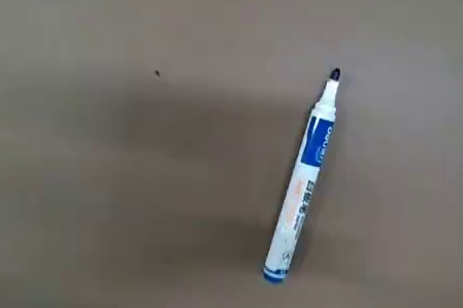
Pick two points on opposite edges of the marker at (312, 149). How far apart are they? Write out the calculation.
Physical size ≈ 13.6 cm
Endpoints: (272, 281), (338, 68)
Size in the image = sqrt((338 - 272)^2 + (281 - 68)^2) = 223 px
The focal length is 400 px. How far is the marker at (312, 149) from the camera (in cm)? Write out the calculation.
Depth = focal length * physical size / size in the image = 400 * 13.6 / 223 = 24.4 cm
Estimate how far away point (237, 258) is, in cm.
26.5
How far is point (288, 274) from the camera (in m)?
0.265
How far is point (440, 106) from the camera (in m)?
0.239
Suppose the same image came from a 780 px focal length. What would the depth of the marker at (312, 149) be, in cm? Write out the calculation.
Depth = focal length * physical size / size in the image = 780 * 13.6 / 223 = 47.6 cm
